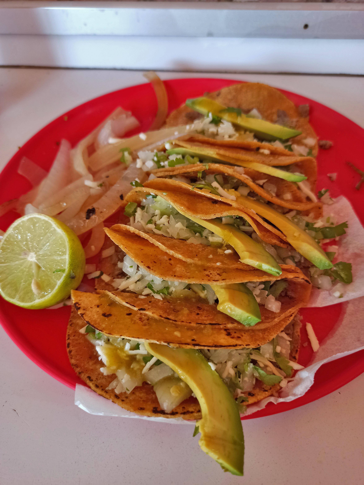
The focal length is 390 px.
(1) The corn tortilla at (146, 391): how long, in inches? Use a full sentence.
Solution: The overall length of the corn tortilla at (146, 391) works out to 4.5 in.
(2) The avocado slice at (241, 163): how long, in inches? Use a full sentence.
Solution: The overall length of the avocado slice at (241, 163) works out to 3.5 in.
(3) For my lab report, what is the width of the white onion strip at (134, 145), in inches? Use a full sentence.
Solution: The real width of the white onion strip at (134, 145) is roughly 0.4 in.
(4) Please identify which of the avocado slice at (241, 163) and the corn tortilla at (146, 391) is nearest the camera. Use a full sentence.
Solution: Of the avocado slice at (241, 163) and the corn tortilla at (146, 391), the shallower in depth is the corn tortilla.
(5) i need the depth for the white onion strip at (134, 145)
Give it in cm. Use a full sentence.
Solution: From the viewpoint of this photo, the white onion strip at (134, 145) is 30.1 cm away.
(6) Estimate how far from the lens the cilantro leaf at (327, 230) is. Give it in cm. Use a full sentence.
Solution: From the viewpoint of this photo, the cilantro leaf at (327, 230) is 25.8 cm away.
